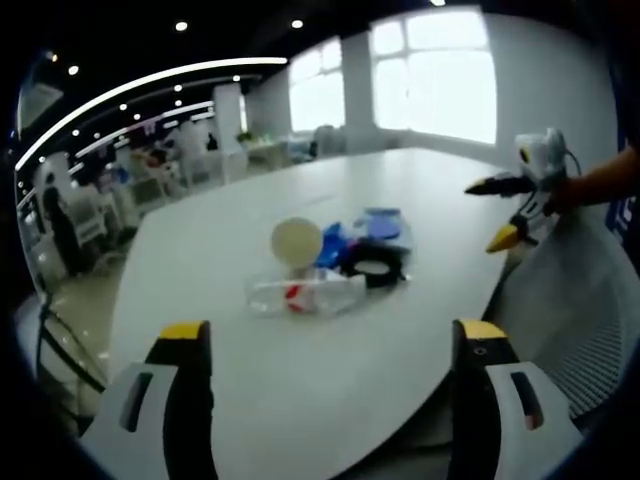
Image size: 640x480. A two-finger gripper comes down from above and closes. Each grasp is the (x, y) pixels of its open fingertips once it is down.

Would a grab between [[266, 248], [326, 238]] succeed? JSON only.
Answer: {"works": true}

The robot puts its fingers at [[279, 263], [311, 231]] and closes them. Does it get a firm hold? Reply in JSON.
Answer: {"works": false, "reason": "slips"}

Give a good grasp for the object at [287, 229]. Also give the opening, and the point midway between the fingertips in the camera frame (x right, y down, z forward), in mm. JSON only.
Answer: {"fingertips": [[267, 246], [328, 242]], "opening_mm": 89, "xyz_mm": [-44, 13, 300]}

